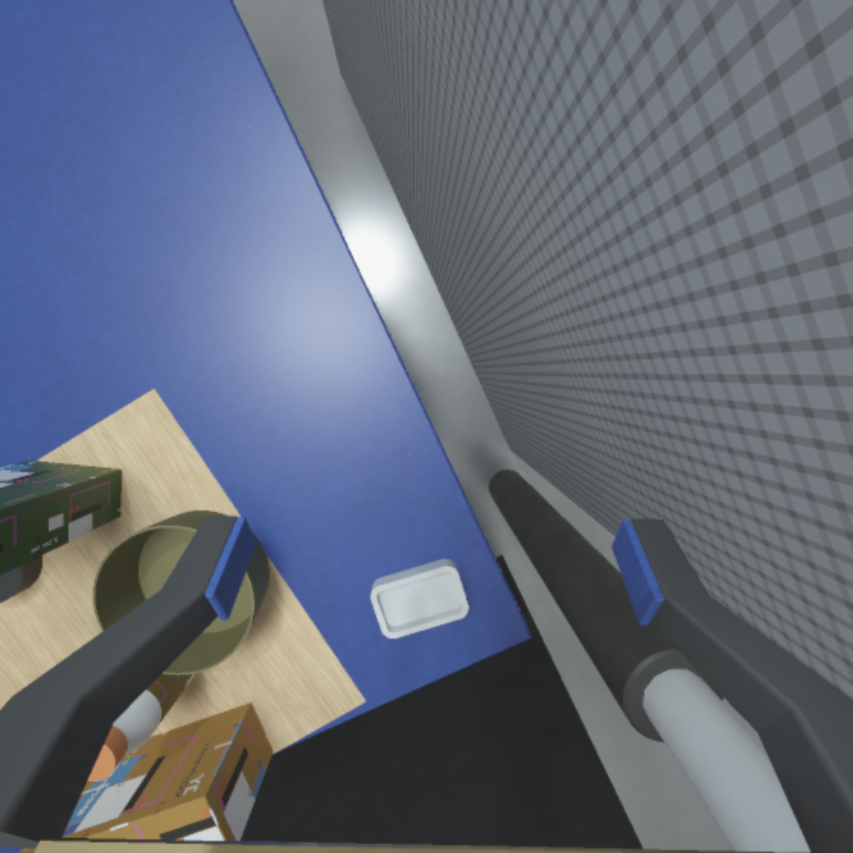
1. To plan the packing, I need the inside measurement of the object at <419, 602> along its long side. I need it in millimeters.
67
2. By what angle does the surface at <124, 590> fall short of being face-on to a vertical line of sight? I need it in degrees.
85
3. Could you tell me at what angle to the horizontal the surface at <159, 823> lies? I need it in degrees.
1
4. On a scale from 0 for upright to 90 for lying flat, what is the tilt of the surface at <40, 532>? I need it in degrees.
0
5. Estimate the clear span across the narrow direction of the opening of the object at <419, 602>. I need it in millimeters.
39
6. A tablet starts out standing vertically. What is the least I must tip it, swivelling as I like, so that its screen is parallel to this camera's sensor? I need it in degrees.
83
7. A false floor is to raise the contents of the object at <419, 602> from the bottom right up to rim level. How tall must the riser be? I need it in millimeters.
10
